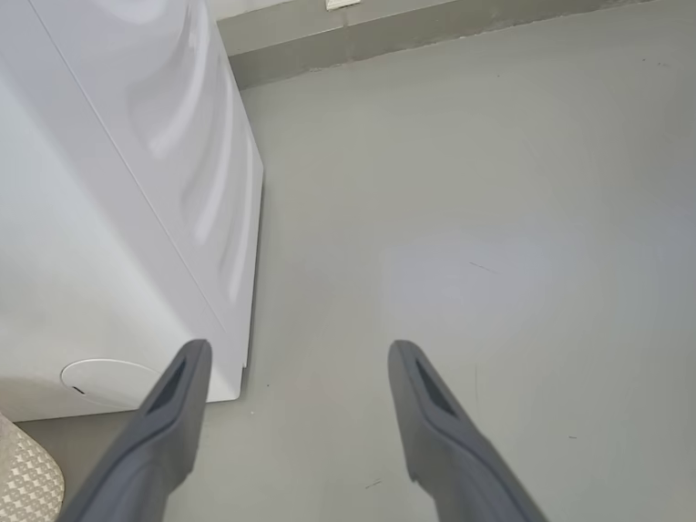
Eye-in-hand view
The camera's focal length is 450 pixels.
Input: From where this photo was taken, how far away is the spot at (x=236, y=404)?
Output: 0.449 m
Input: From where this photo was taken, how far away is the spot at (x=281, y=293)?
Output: 0.543 m
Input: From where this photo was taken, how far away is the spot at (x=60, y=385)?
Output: 0.394 m
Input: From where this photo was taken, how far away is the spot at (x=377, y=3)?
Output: 0.900 m
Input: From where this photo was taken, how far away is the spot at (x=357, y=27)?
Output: 0.855 m
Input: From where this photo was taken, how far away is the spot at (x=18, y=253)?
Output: 0.264 m
